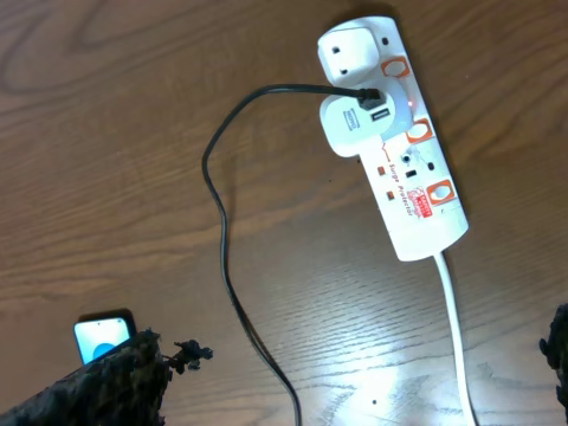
Input: Robot, how far are your fingertips from the white plug at (350,122)?
Output: Roughly 0.22 m
Input: Is the socket at (406,166) to your left, gripper-wise? Answer yes or no.
Output: No
Input: Give the straight-line distance between the phone at (105,335) and the tool tip.
Output: Roughly 0.43 m
Input: Forward gap along the gripper's axis between gripper tips and the socket at (406,166)?
Output: Roughly 0.24 m
